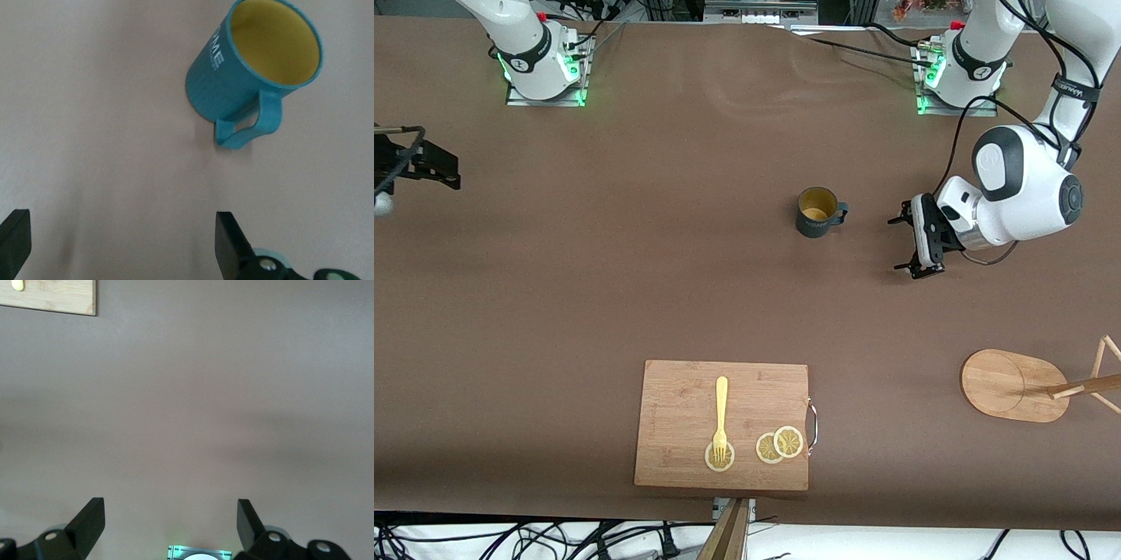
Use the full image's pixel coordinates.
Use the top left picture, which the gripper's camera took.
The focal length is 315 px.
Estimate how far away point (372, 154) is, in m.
0.33
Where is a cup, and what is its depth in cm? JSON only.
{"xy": [251, 74], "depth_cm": 21.5}
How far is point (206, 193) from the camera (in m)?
0.27
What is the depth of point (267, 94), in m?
0.22
